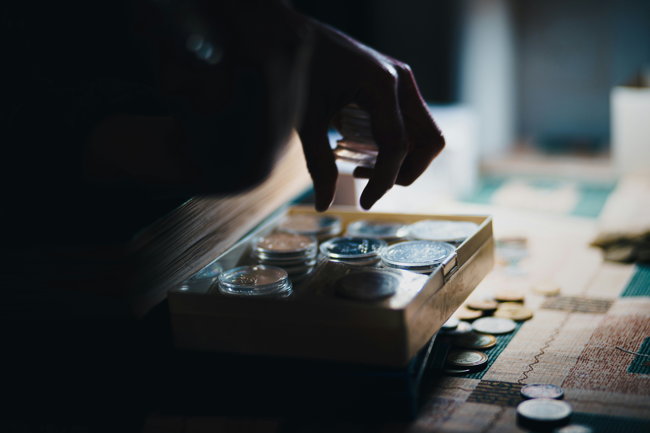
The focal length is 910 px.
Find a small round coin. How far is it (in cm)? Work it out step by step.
Location: (544, 409)
Edge pixels: (517, 409), (572, 410)
Size in the image = sqrt((572 - 517)^2 + (410 - 409)^2) = 55 px
Real size ≈ 2.9 cm
Distance from the camera = focal length * real size / size in the image = 910 * 2.9 / 55 = 48.0 cm
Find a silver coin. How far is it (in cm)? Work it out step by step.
Location: (368, 285)
Edge pixels: (336, 287), (400, 282)
Size in the image = sqrt((400 - 336)^2 + (287 - 282)^2) = 64 px
Real size ≈ 3.6 cm
Distance from the camera = focal length * real size / size in the image = 910 * 3.6 / 64 = 51.2 cm
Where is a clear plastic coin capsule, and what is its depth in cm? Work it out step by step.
Location: (416, 256)
Edge pixels: (381, 258), (454, 250)
Size in the image = sqrt((454 - 381)^2 + (258 - 250)^2) = 73 px
Real size ≈ 4.5 cm
Distance from the camera = focal length * real size / size in the image = 910 * 4.5 / 73 = 56.1 cm
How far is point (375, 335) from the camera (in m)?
0.475
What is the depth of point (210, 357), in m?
0.519
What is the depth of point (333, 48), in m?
0.538
